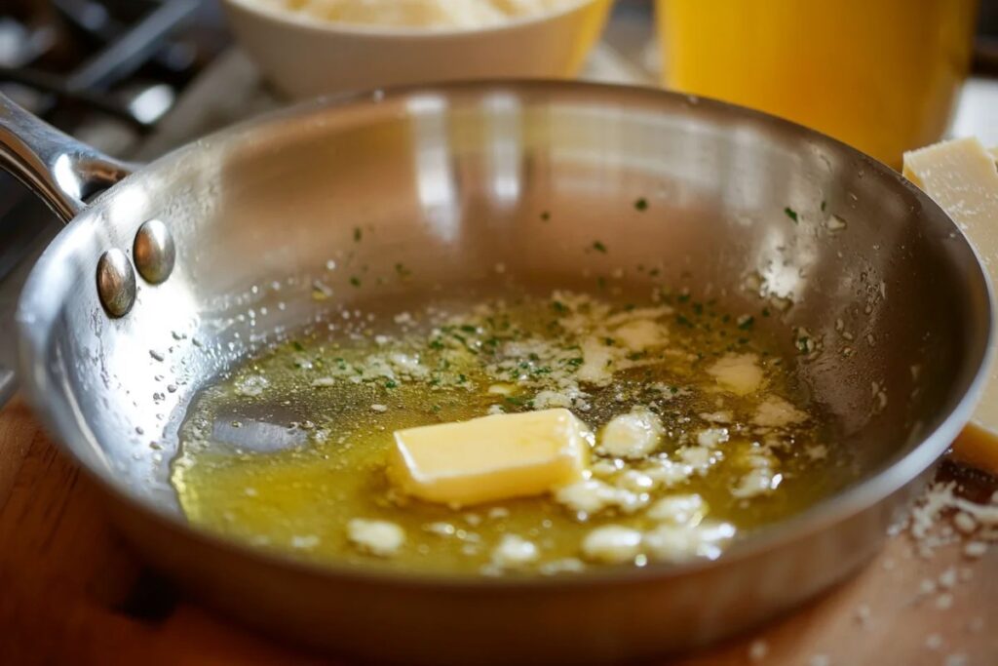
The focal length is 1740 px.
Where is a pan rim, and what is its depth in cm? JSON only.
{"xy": [512, 583], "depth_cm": 41.1}
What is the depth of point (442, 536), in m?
0.48
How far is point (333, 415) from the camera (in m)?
0.54
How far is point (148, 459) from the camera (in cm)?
52.1
